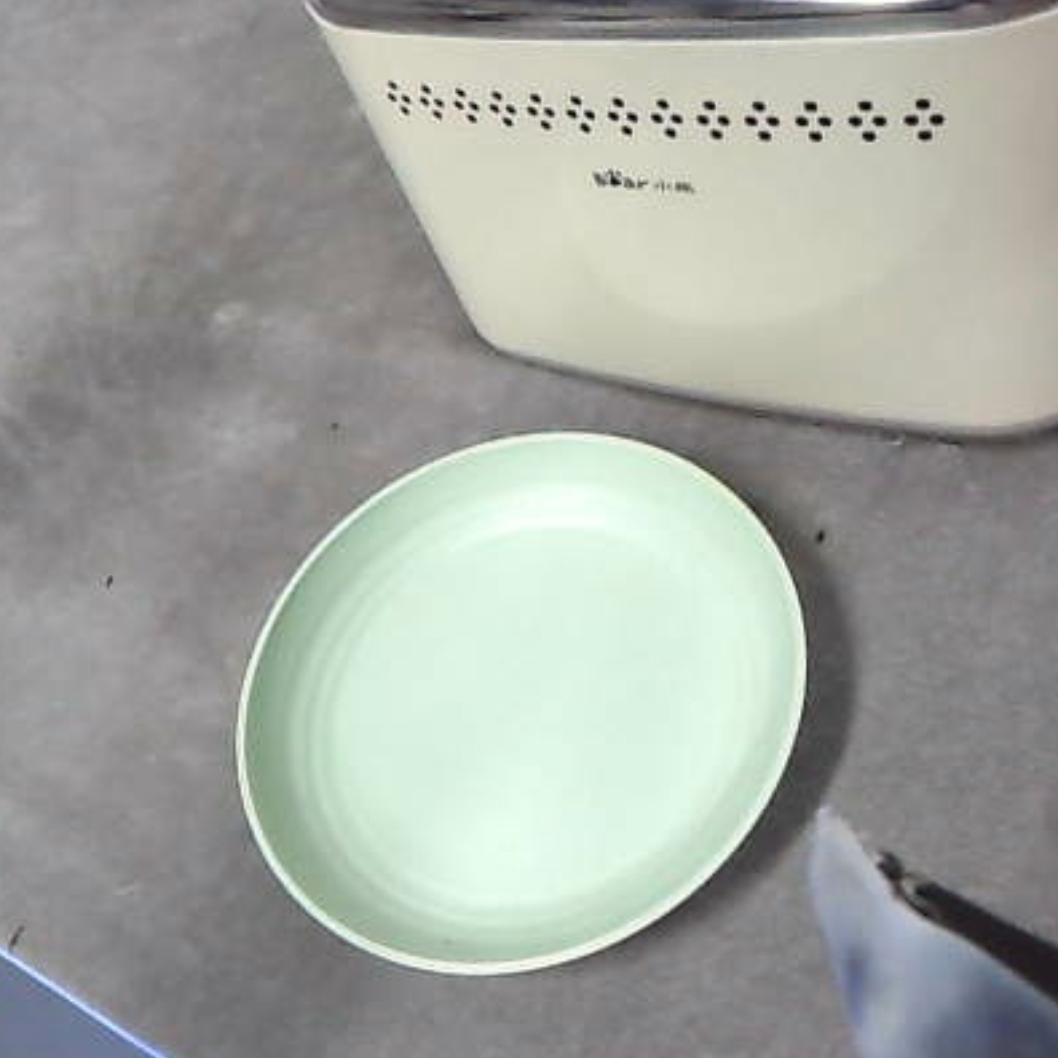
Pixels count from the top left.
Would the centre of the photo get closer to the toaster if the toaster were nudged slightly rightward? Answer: No.
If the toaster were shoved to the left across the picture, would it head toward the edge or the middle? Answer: The middle.
